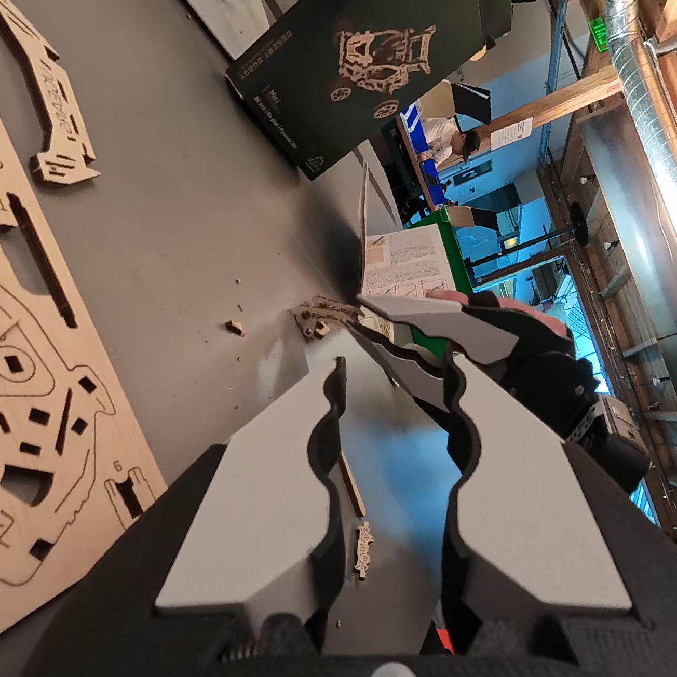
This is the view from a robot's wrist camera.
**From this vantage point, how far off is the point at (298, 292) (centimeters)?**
It's about 27.0 centimeters away.

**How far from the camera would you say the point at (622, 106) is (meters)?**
The point at (622, 106) sits about 4.527 meters away.

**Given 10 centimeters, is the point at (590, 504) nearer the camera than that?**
Yes

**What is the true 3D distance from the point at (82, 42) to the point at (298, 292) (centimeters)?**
Approximately 13.6 centimeters.

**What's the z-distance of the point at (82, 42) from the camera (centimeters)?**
Roughly 17.4 centimeters.

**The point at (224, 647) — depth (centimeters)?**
Close to 5.5 centimeters.

